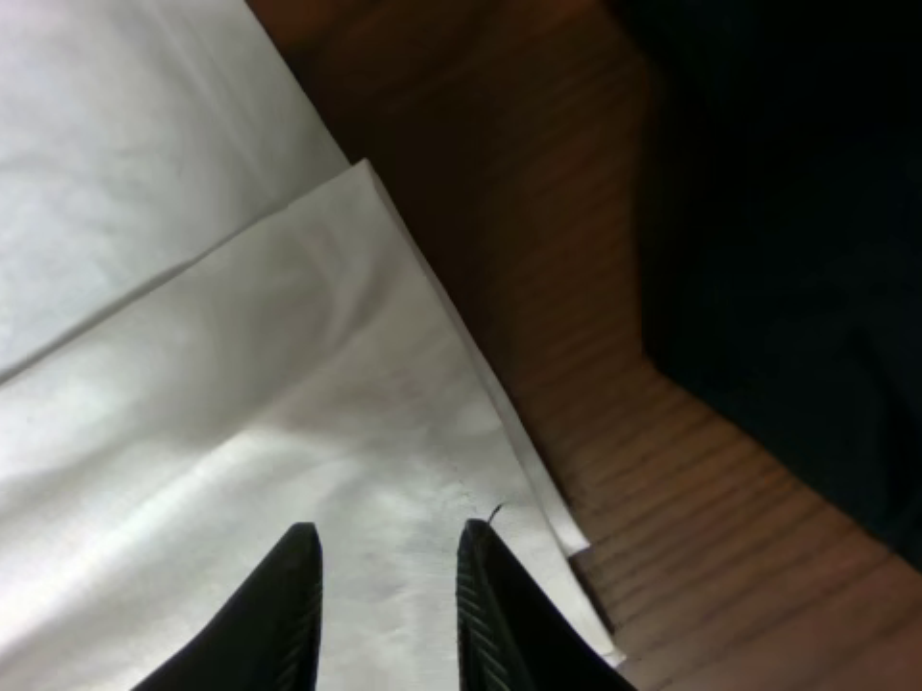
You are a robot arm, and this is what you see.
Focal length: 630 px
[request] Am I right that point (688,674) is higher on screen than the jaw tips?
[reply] No.
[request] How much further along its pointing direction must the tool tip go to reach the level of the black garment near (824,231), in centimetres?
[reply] Looks like 3.6 cm.
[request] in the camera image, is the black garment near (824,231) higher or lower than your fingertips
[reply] In the camera image, the black garment near (824,231) appears higher than the fingertips.
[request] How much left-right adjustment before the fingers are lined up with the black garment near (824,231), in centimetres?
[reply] Roughly 7.6 cm to the right for the black garment near (824,231).
